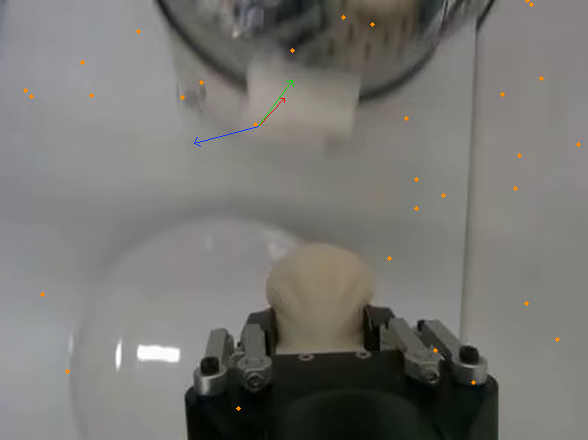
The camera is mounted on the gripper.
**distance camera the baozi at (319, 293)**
215 mm

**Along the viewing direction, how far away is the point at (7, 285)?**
424 mm

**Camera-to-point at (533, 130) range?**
440 mm

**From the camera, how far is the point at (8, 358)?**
415 mm

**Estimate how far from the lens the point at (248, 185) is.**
485 mm

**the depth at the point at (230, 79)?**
327 mm

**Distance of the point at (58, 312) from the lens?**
429 mm

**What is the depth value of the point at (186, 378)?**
446 mm

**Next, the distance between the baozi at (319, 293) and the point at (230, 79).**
202 mm

